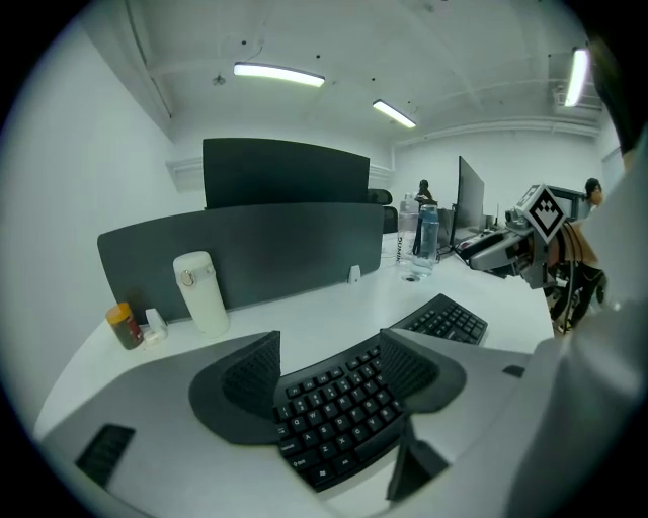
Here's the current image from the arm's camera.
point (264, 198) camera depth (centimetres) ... 43.9
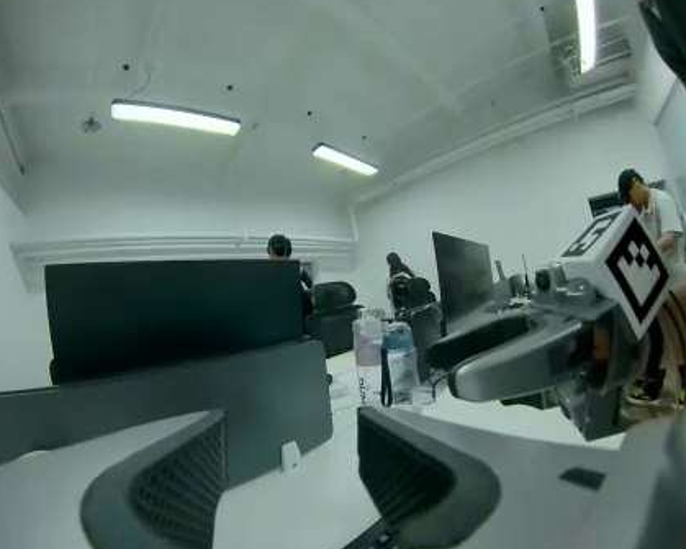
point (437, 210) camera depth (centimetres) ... 376.0
